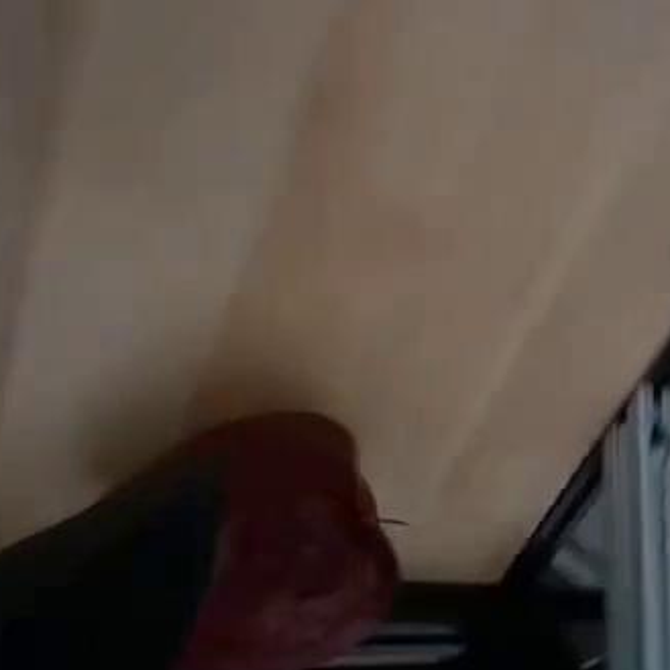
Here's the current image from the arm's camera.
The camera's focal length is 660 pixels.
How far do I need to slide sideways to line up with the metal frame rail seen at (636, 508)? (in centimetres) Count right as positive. 7.7
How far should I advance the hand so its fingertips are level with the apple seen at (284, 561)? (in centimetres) 3.7
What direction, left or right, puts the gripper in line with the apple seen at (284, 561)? left
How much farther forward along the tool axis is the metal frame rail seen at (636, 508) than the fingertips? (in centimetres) 11.3
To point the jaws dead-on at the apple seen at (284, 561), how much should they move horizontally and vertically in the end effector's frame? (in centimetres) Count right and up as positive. [-3.8, -4.2]
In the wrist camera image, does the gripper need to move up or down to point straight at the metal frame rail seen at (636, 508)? down
